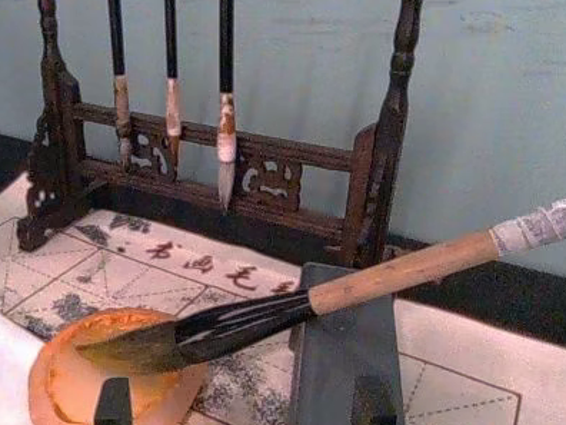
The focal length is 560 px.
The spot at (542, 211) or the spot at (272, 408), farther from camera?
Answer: The spot at (272, 408).
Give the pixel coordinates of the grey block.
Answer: (342, 359)
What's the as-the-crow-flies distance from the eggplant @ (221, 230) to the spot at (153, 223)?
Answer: Not found.
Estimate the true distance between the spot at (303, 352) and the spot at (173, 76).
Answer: 20.0 centimeters.
